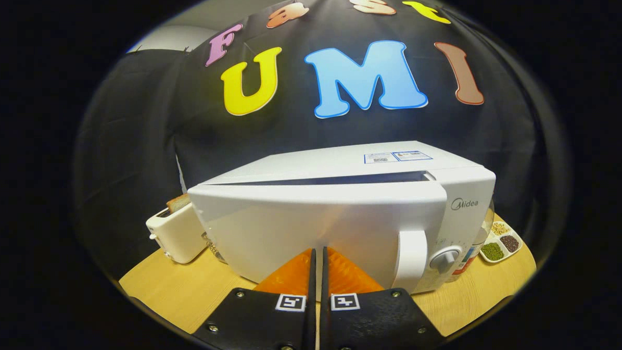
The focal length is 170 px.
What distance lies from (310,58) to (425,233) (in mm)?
625

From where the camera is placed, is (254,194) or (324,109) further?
(324,109)

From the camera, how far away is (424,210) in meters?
0.096

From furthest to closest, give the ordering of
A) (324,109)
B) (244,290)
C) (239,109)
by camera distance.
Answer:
(239,109), (324,109), (244,290)

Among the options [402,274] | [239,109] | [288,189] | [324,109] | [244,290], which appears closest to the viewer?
[244,290]

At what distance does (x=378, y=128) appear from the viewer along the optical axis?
1.476 feet

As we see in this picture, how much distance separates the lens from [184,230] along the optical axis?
34.7 centimetres

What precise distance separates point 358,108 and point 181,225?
2.057ft

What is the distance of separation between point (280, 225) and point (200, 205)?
0.146 metres

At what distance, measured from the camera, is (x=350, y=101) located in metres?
0.458

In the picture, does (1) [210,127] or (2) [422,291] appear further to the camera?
(1) [210,127]

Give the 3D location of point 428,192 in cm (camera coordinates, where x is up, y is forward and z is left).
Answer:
(-1.3, 9.6, -7.9)

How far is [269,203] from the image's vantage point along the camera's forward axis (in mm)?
142

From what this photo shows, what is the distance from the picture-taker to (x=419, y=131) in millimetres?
403

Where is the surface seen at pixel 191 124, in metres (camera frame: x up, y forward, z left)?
(0.299, 0.668, 0.607)

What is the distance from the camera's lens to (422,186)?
10.5 centimetres

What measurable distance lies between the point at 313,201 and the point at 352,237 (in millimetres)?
45

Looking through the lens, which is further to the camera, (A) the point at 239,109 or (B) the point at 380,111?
(A) the point at 239,109

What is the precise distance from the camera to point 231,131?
62.4cm

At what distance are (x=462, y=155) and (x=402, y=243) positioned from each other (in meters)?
0.496

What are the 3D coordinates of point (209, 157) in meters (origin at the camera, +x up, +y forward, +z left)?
(0.099, 0.687, 0.470)

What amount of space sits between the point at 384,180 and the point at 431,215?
0.189 feet

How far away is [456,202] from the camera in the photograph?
0.338ft
